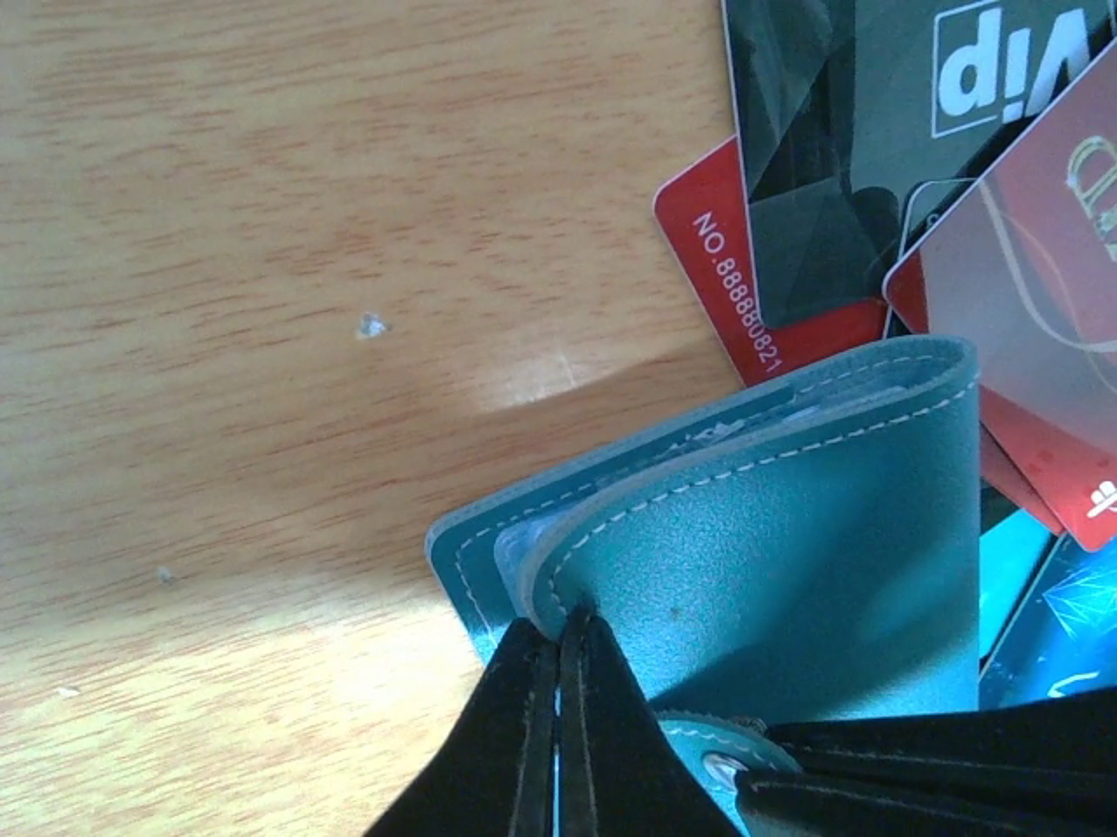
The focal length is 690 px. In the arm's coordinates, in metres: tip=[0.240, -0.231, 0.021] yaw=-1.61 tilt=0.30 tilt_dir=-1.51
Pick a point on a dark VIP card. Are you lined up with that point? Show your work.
Dark VIP card: pixel (866, 100)
Spot straight below the gripper: (532, 593)
Gap right in the picture ~ 0.043 m
Gap up in the picture ~ 0.072 m
Picture right, in the arm's axes = (cos(yaw), sin(yaw)) = (cos(-1.61), sin(-1.61)) = (-0.039, -0.999)
Picture up, in the arm's axes = (-sin(yaw), cos(yaw)) = (0.999, -0.039)
Move = gap right * picture right + gap up * picture up = 0.043 * (-0.039, -0.999) + 0.072 * (0.999, -0.039) = (0.070, -0.046) m
Target = tip + move = (0.240, -0.231) + (0.070, -0.046) = (0.310, -0.277) m
Length of the move = sqrt(0.070**2 + (-0.046)**2) = 0.084 m
Lined up (within 0.02 m)? 0.084 >= 0.02, so no
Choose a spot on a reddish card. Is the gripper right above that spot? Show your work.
Reddish card: pixel (700, 204)
Spot straight below the gripper: (532, 593)
Gap right in the picture ~ 0.022 m
Gap up in the picture ~ 0.059 m
Picture right, in the arm's axes = (cos(yaw), sin(yaw)) = (cos(-1.61), sin(-1.61)) = (-0.039, -0.999)
Picture up, in the arm's axes = (-sin(yaw), cos(yaw)) = (0.999, -0.039)
Move = gap right * picture right + gap up * picture up = 0.022 * (-0.039, -0.999) + 0.059 * (0.999, -0.039) = (0.058, -0.024) m
Target = tip + move = (0.240, -0.231) + (0.058, -0.024) = (0.298, -0.255) m
Length of the move = sqrt(0.058**2 + (-0.024)**2) = 0.063 m
Lined up (within 0.02 m)? 0.063 >= 0.02, so no
